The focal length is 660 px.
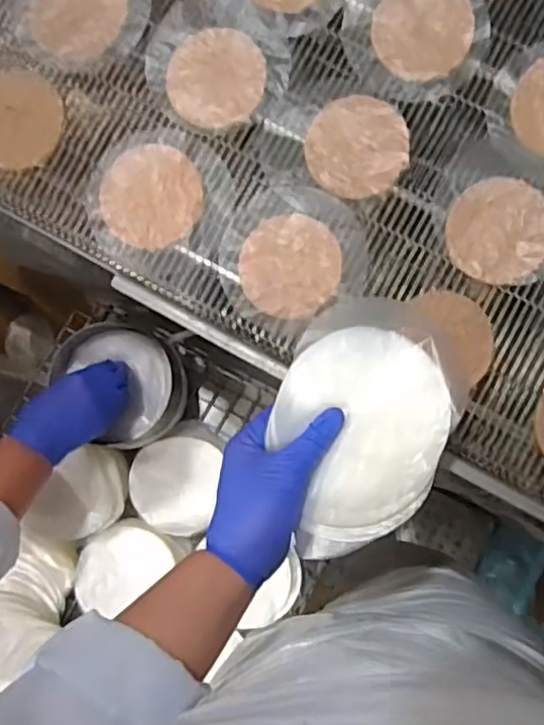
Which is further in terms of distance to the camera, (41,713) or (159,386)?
(159,386)

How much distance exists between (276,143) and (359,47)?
11.0 cm

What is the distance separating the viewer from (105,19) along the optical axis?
585 mm

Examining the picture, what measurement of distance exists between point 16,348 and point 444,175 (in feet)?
4.506

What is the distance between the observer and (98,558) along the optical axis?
84.3 centimetres

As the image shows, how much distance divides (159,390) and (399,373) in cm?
42.6

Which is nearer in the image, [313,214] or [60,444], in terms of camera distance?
[313,214]

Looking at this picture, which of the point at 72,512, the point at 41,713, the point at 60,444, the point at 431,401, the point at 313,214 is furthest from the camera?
the point at 72,512

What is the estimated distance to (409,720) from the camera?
24.8 centimetres

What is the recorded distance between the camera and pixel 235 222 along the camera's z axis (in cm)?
55.7

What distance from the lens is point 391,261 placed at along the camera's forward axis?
1.764ft

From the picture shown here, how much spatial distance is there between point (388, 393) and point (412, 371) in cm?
2.3

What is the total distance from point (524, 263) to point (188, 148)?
29.9 centimetres

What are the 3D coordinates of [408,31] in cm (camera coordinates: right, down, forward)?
(11.7, -28.3, 55.2)

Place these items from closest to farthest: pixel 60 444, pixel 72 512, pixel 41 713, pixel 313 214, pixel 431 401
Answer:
pixel 41 713 → pixel 431 401 → pixel 313 214 → pixel 60 444 → pixel 72 512

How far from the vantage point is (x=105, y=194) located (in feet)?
1.858

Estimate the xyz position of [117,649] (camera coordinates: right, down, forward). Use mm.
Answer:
(-87, 164, 384)

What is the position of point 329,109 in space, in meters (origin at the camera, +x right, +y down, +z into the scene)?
(0.049, -0.214, 0.551)

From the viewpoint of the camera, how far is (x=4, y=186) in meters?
0.586

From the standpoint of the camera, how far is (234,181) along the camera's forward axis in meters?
0.561

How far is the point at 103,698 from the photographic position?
369mm

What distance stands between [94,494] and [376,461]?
1.549ft

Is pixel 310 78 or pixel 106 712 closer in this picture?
pixel 106 712
